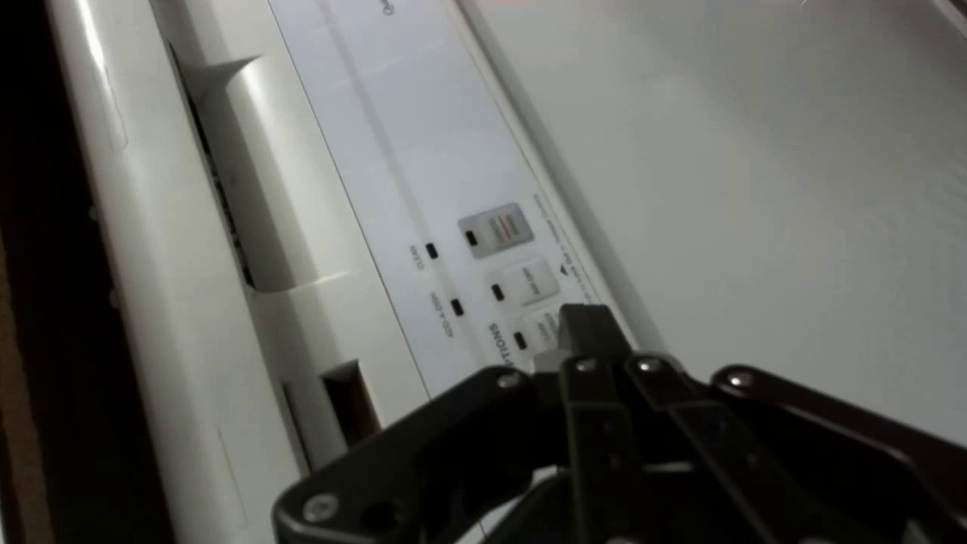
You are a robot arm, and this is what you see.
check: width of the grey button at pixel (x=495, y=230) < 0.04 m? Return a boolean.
True

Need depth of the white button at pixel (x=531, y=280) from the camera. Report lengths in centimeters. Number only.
19.4

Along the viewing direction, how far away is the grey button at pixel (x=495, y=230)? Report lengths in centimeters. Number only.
19.9

